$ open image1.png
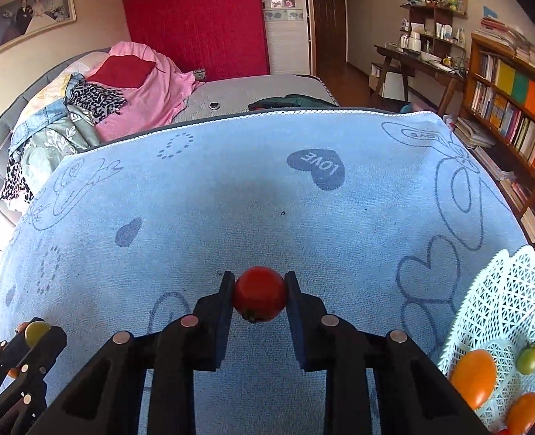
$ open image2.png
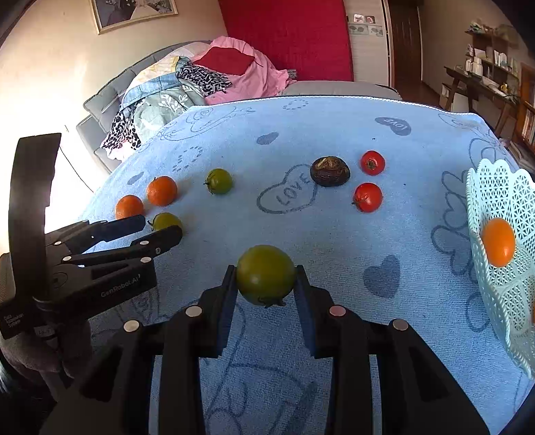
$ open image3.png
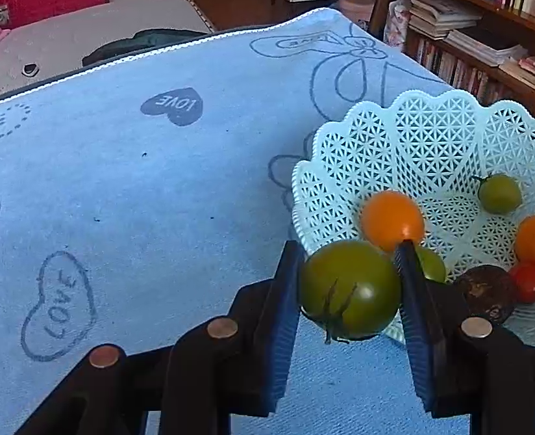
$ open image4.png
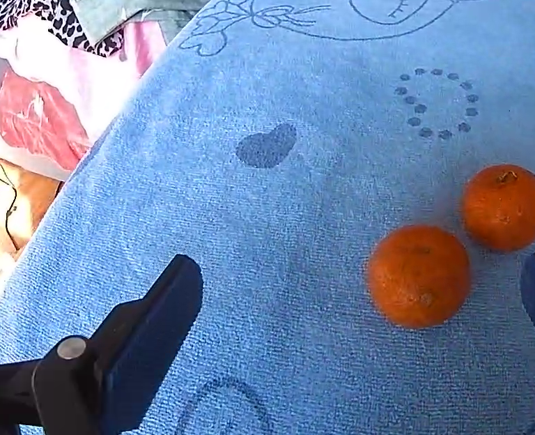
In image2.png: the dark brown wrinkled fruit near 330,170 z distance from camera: 199 mm
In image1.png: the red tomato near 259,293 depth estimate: 105 mm
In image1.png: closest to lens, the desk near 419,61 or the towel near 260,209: The towel
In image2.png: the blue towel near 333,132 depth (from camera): 286 mm
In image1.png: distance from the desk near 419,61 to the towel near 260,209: 1815 mm
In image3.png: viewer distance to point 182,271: 252 mm
